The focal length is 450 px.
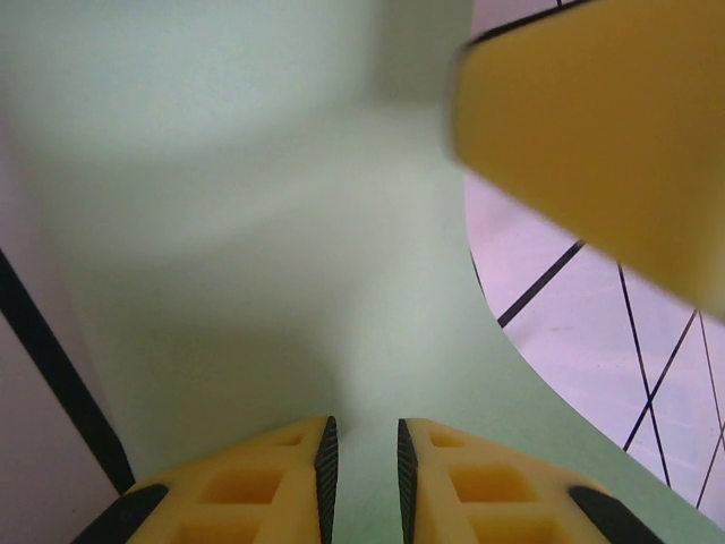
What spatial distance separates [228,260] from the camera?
0.08 meters

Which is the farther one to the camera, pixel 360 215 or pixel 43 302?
pixel 360 215

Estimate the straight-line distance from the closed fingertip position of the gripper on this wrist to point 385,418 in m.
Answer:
0.01

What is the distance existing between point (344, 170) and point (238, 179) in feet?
0.09

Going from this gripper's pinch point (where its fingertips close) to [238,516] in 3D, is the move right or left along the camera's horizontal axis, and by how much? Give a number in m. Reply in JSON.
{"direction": "left", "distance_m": 0.017}

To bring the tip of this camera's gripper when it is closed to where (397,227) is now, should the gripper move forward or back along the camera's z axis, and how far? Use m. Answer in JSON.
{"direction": "forward", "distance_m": 0.018}

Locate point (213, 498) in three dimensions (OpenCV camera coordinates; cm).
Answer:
(-2.2, 3.4, 6.7)

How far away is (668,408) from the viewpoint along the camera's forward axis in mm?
241

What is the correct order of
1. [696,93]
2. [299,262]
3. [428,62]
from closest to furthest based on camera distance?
[696,93] < [299,262] < [428,62]

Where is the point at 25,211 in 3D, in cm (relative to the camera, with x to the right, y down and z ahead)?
(-4.9, -0.9, 6.5)

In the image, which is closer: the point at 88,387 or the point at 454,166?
the point at 88,387

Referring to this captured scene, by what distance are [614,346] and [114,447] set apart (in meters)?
0.20

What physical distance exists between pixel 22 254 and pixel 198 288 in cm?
2.6

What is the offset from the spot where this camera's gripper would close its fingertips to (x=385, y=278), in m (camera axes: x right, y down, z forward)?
(0.005, -0.033, 0.014)

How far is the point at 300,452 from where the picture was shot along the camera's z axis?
0.243 ft

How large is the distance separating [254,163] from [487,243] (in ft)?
0.26

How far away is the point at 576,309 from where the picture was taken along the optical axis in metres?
0.17

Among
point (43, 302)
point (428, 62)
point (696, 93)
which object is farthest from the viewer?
point (428, 62)

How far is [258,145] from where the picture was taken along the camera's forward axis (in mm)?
87

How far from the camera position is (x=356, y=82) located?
0.338 feet

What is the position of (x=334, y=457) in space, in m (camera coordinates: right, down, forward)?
(-0.005, 0.037, 0.090)

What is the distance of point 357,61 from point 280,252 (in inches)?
1.93

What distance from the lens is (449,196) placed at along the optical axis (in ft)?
0.41

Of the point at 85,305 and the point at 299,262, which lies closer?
the point at 85,305

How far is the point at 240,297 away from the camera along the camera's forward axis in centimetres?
8.4

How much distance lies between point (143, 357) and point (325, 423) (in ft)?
0.11

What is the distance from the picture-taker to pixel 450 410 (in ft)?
0.40
